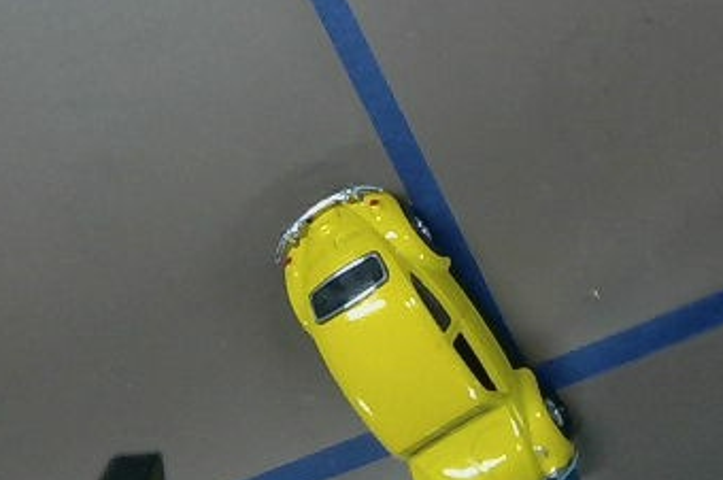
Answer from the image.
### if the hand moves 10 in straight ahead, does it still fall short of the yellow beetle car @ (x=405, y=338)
no

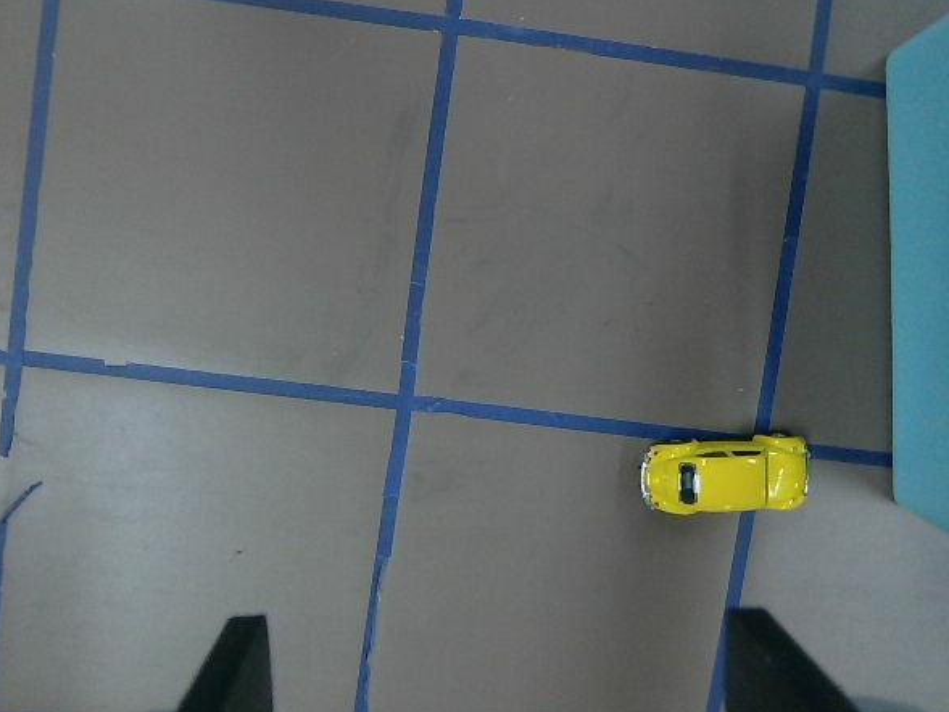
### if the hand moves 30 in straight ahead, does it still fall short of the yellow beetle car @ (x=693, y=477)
no

